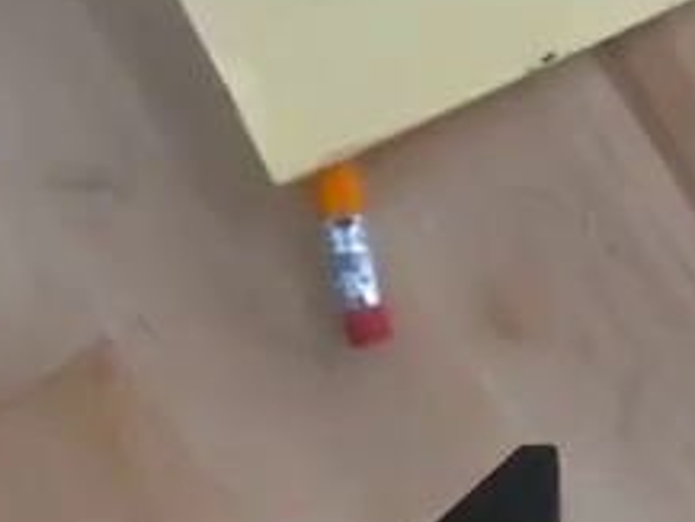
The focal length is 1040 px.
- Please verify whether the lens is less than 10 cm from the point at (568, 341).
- no
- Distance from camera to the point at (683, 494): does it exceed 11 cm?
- yes
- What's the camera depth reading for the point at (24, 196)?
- 17 cm
